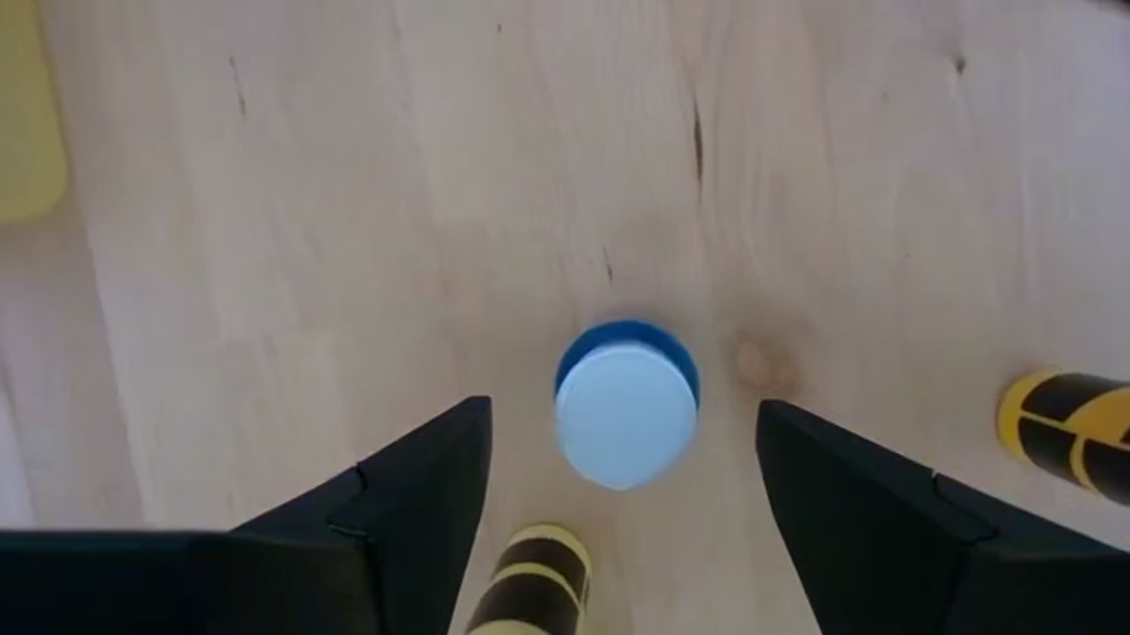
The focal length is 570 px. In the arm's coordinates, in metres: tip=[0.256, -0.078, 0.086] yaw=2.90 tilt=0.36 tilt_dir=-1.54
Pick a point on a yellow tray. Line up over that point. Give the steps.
Yellow tray: at (32, 157)
Going straight down, the gripper lands at: (623, 422)
Offset right in the image ≈ -0.228 m
Offset up in the image ≈ 0.083 m
Image right, in the arm's axes = (cos(yaw), sin(yaw)) = (cos(2.90), sin(2.90)) = (-0.971, 0.239)
Image up, in the arm's axes = (-sin(yaw), cos(yaw)) = (-0.239, -0.971)
Move = offset right * image right + offset up * image up = -0.228 * (-0.971, 0.239) + 0.083 * (-0.239, -0.971) = (0.202, -0.135) m
Goal = tip + move = (0.256, -0.078) + (0.202, -0.135) = (0.458, -0.213) m
Distance to move = sqrt(0.202^2 + (-0.135)^2) = 0.243 m
Already lined up (within 0.02 m)? 0.243 >= 0.02, so no
